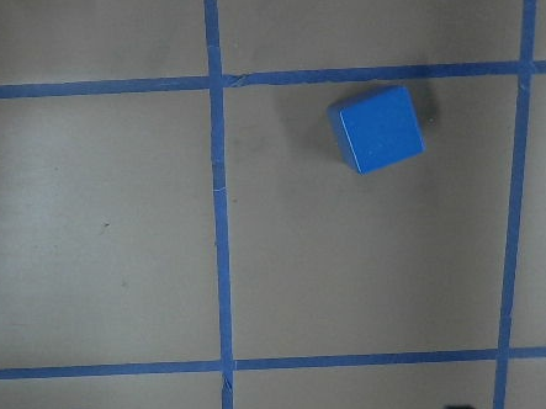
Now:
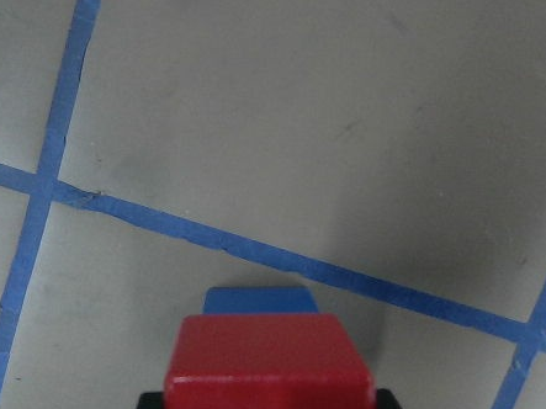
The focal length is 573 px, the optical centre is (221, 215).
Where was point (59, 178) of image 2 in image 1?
[223, 72]
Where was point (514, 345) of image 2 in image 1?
[516, 76]
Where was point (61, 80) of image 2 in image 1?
[206, 15]
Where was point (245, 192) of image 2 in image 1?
[331, 42]
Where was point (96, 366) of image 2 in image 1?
[277, 177]
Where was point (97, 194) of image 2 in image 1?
[247, 74]
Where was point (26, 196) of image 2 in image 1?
[207, 90]
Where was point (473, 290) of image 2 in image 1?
[481, 51]
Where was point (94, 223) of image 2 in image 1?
[250, 92]
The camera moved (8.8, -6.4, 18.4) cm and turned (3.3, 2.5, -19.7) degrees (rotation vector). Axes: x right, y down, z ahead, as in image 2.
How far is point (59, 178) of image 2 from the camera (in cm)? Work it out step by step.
In image 1: (223, 72)
Lens distortion: small
With the camera's turn undone = (223, 72) rotated by (-3.3, -2.5, 19.7) degrees = (240, 111)
Disparity in x = 240 - 59 = 181 px
Pixels from centre = 240 - 221 = 19 px
Depth = (focal length * move right - pixels from centre * move ahead) / disparity = (573 * 8.8 - 19 * 18.4) / 181 = (5042.4 - 349.6) / 181 = 4692.8 / 181 = 25.9 cm
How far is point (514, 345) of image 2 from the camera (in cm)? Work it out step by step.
In image 1: (516, 76)
Lens distortion: small
With the camera's turn undone = (516, 76) rotated by (-3.3, -2.5, 19.7) degrees = (506, 212)
Disparity in y = 212 - 345 = -133 px
Pixels from centre = 212 - 215 = -3 px
Depth = (focal length * move down - pixels from centre * move ahead) / disparity = (573 * (-6.4) - (-3) * 18.4) / (-133) = (-3667.2 - (-55.2)) / (-133) = -3612 / (-133) = 27.2 cm
